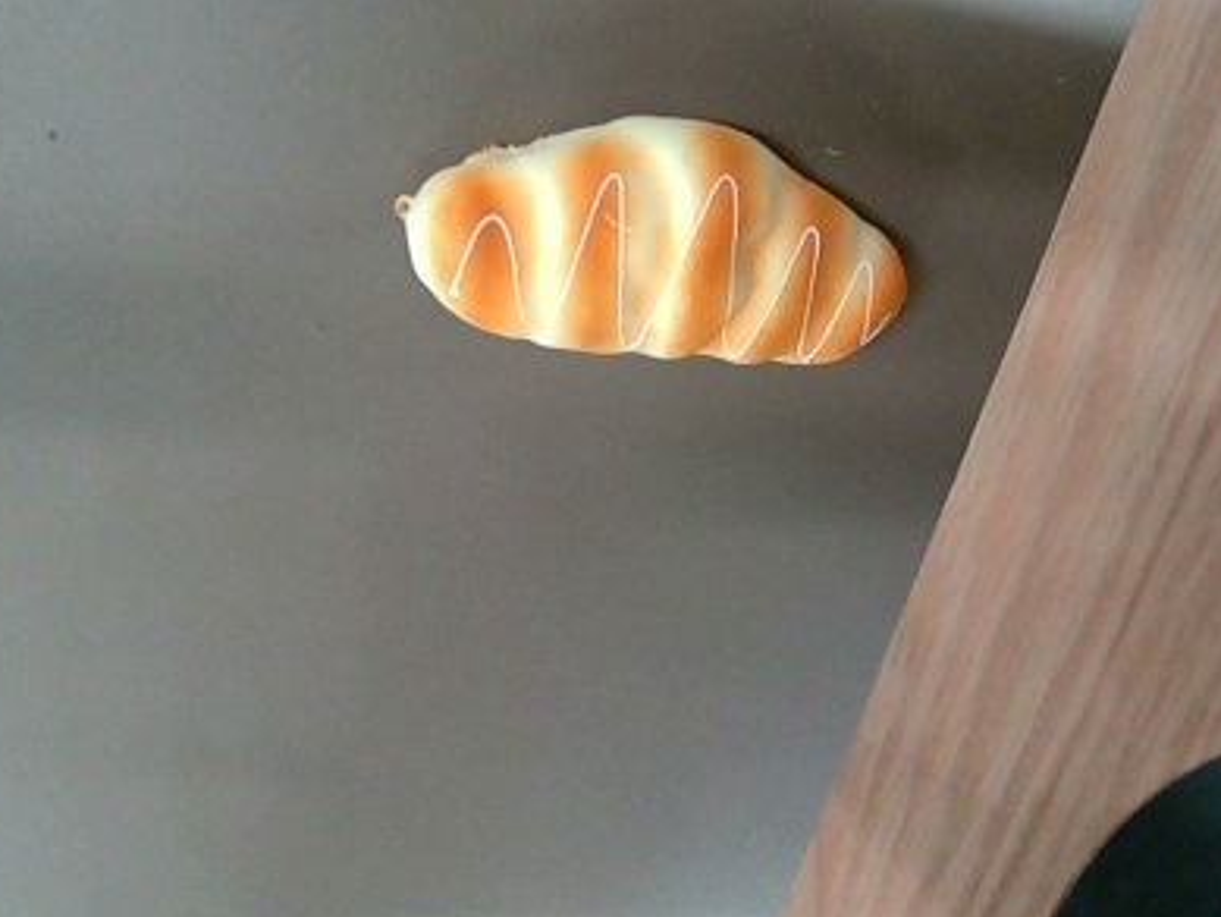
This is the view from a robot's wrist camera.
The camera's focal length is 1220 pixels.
Operator: open gripper how much for the orange striped toy bread located at (654,237)?
Robot: Probably around 5.9 centimeters.
Operator: What would the orange striped toy bread located at (654,237) measure tip to tip?
Robot: My estimate is 13.2 centimeters.
